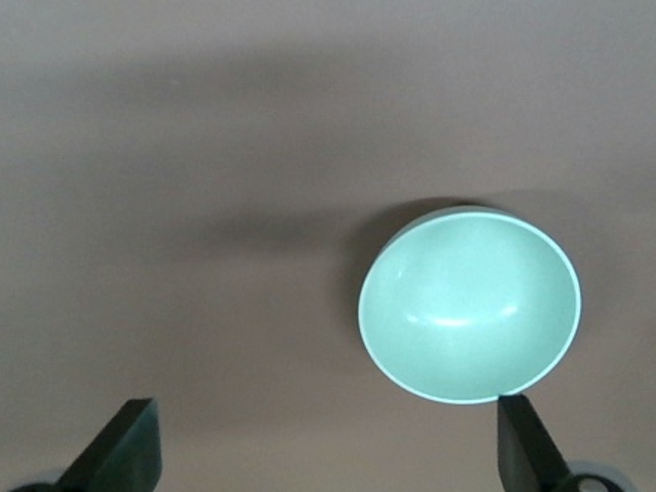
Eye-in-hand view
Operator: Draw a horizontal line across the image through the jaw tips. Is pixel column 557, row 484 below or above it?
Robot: In the image, pixel column 557, row 484 is below the jaw tips.
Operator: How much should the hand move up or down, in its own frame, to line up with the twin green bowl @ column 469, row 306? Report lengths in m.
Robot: It's 0.044 metres down in the gripper's frame.
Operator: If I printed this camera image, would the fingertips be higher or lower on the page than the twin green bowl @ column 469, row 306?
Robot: The fingertips are lower in the camera image.
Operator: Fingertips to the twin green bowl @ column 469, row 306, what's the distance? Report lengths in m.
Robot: 0.244 metres in a straight line.
